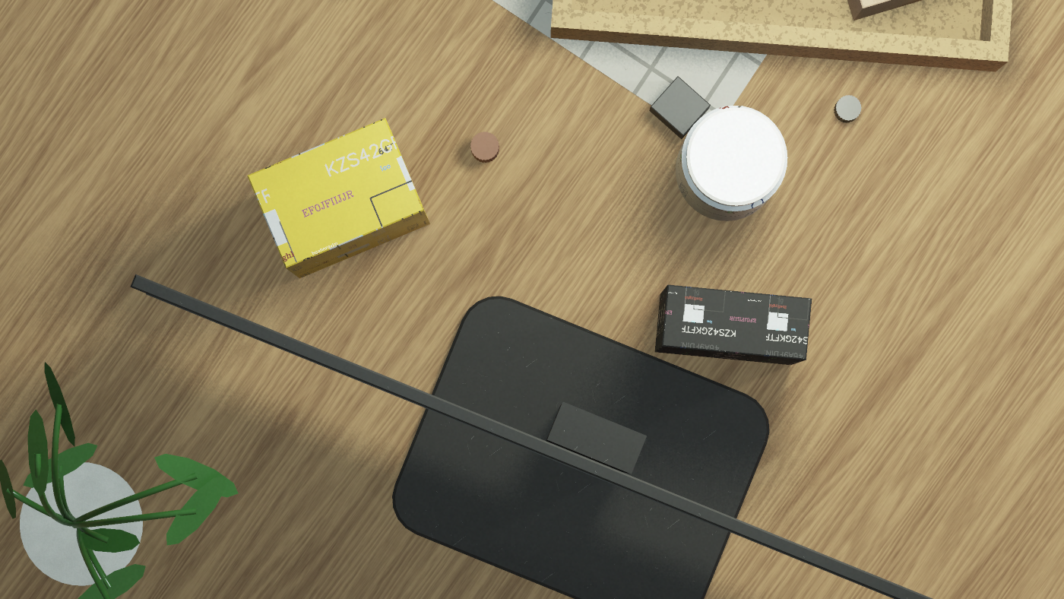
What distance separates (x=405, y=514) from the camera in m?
2.87

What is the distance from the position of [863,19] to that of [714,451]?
1.007ft

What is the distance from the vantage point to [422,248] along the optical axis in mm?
2884

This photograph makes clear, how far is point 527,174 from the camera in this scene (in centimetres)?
288.6

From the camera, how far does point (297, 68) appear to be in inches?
113.72

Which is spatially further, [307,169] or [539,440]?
[307,169]

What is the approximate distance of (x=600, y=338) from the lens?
287.2 centimetres

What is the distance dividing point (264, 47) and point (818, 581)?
20.33 inches

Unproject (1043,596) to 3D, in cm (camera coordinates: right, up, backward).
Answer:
(34.3, -19.9, -287.6)

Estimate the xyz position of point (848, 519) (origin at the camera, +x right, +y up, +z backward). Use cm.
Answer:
(21.2, -14.7, -287.8)

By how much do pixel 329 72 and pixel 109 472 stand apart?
0.31 m

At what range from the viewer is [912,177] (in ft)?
9.47

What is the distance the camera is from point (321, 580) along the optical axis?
2.88 meters

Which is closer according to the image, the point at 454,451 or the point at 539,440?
the point at 539,440

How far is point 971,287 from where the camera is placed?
2883 millimetres

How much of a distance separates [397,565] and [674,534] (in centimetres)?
18.6
